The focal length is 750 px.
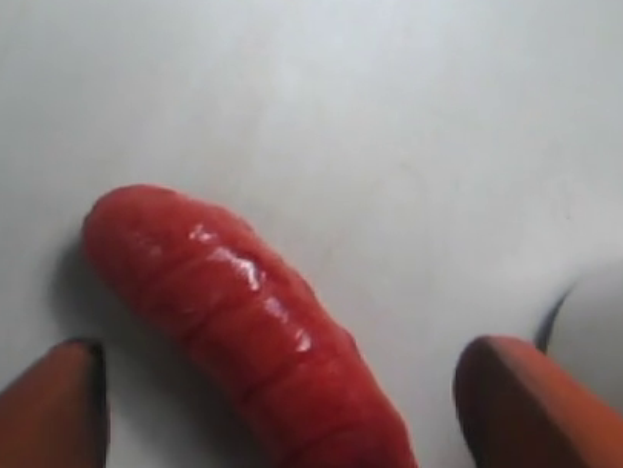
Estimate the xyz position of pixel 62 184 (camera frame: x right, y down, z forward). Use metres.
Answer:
(-0.052, -0.010, 0.156)

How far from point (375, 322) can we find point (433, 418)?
1.03 inches

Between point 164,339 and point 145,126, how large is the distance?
0.05 m

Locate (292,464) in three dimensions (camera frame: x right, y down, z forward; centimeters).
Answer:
(-0.4, 4.3, 14.5)

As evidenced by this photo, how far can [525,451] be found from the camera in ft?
0.33

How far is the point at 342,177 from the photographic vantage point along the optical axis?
178mm

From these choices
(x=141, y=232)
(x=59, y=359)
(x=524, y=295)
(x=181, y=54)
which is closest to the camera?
(x=59, y=359)

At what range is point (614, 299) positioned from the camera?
17.0 centimetres

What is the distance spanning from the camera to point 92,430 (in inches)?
4.26

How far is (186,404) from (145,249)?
0.124 feet

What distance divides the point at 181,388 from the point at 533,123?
4.39 inches

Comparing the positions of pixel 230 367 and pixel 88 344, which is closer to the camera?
pixel 88 344

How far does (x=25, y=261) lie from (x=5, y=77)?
3.8 centimetres

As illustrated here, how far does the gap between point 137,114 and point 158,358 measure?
5.2 cm

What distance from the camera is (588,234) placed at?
200mm

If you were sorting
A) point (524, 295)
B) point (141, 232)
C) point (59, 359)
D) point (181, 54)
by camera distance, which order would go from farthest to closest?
point (524, 295)
point (181, 54)
point (141, 232)
point (59, 359)

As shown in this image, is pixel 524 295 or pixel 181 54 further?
pixel 524 295

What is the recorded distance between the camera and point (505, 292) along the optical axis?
190 millimetres

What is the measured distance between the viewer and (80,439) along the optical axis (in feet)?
0.34

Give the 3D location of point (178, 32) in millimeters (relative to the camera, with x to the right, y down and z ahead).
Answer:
(-30, -45, 168)

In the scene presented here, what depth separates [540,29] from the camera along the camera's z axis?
202mm

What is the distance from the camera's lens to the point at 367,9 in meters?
0.18

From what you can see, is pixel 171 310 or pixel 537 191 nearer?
pixel 171 310
